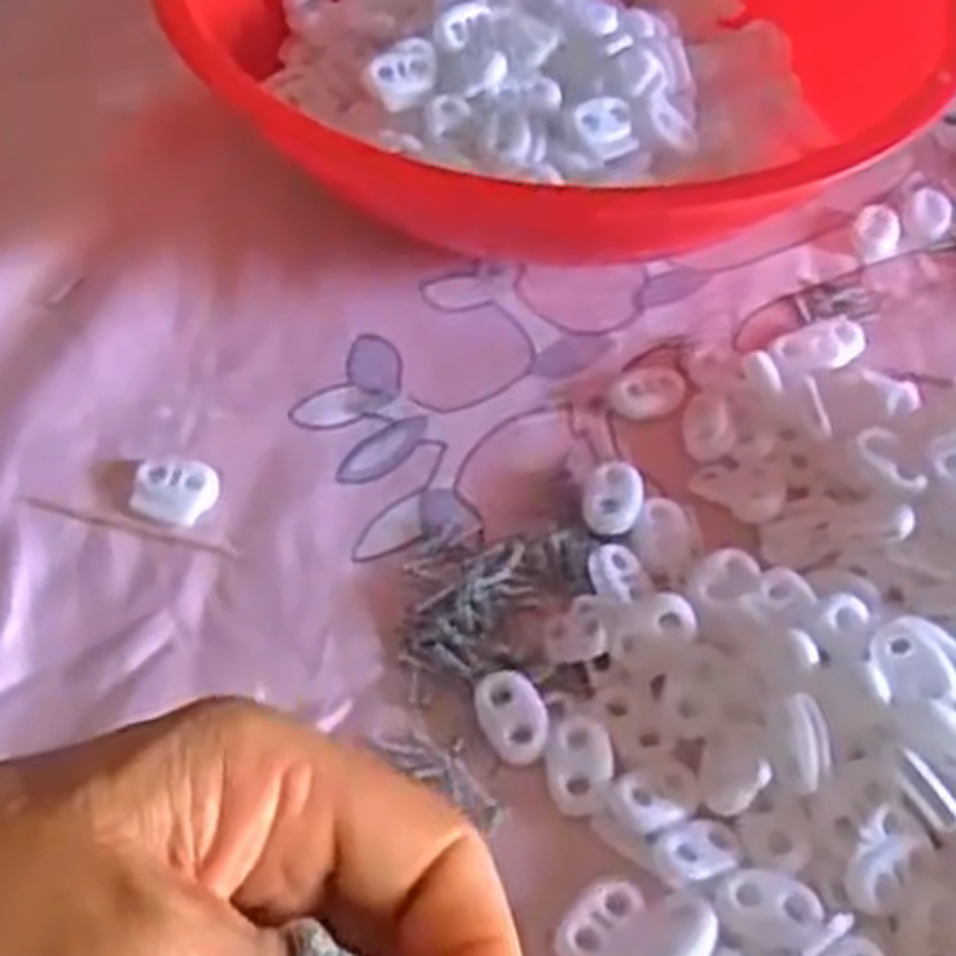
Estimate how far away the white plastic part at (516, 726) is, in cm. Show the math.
Opposite edges: (512, 672), (513, 768)
True size ~ 2.3 cm
Apparent size = sqrt((513 - 512)**2 + (768 - 672)**2) = 96 px
Focal length ~ 1440 px
Distance from the camera = focal length * true size / apparent size = 1440 * 2.3 / 96 = 34.5 cm
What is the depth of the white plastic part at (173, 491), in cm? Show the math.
Opposite edges: (127, 494), (220, 494)
True size ~ 2.5 cm
Apparent size = 220 - 127 = 93 px
Distance from the camera = focal length * true size / apparent size = 1440 * 2.5 / 93 = 38.7 cm
